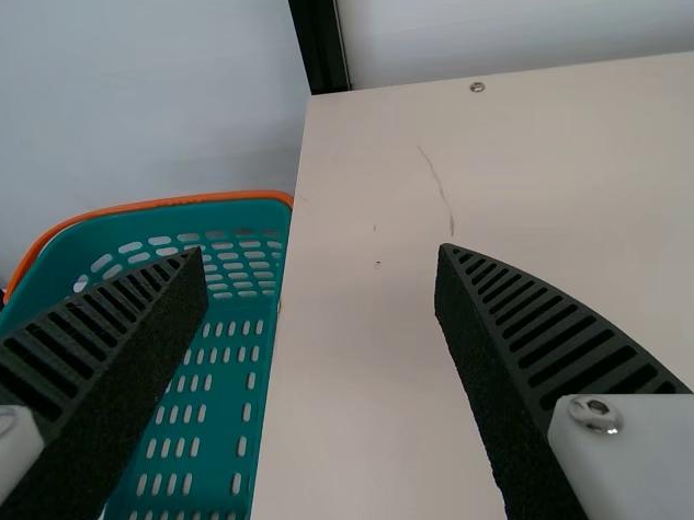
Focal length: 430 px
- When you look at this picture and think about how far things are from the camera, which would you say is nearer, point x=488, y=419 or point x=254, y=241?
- Point x=488, y=419, by the look of it.
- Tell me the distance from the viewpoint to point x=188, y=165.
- Maybe 0.602 meters.
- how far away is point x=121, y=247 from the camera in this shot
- Estimated at 0.492 meters.
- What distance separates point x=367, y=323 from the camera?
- It's 0.288 meters away.
